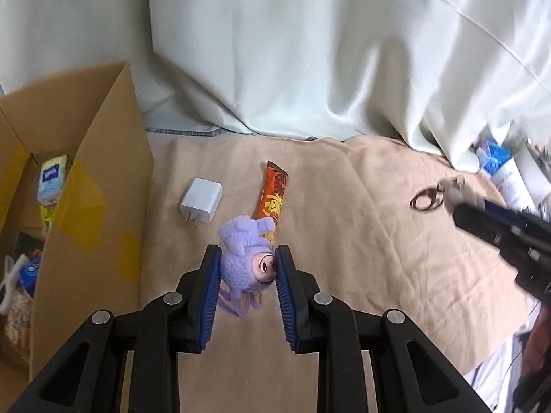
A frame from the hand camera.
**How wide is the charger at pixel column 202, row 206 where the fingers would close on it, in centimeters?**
3.9

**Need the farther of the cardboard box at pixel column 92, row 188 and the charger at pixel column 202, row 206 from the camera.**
charger

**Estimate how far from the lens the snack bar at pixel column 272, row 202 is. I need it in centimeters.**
27.7

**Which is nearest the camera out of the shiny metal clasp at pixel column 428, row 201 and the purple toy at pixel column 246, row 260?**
purple toy

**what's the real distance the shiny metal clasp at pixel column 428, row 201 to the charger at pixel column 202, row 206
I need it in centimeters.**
33.6

